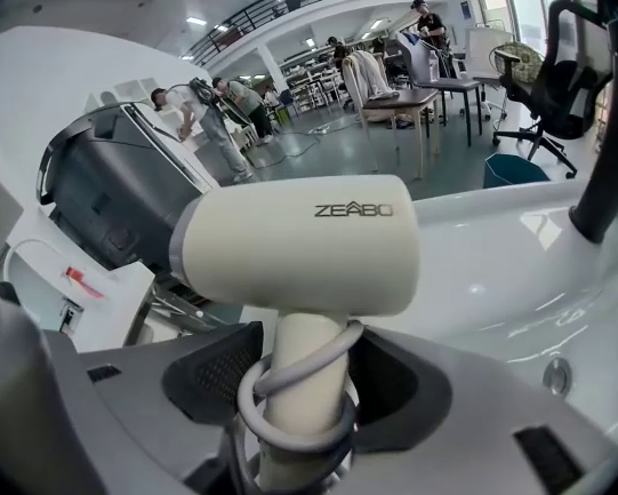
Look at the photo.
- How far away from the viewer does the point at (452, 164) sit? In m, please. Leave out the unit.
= 0.825
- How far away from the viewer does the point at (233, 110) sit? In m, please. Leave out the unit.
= 1.394
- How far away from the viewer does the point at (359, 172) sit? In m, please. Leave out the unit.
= 1.124
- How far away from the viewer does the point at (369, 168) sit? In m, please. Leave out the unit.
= 1.111
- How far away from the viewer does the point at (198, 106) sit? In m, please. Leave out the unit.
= 1.195
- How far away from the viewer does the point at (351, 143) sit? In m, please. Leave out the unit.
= 1.494
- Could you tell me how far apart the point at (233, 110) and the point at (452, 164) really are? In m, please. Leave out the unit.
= 2.010
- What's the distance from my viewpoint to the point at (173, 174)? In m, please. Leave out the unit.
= 0.648
